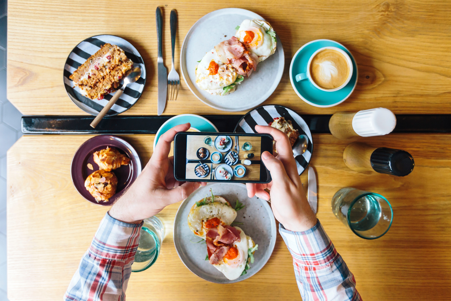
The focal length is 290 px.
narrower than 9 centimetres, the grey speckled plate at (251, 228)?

No.

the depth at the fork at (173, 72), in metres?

0.582

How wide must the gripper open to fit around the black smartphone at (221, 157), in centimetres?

8.0

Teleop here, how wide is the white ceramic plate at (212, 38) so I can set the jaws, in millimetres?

215

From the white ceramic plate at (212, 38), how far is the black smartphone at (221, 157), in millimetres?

268

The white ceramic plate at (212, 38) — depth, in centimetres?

58.4

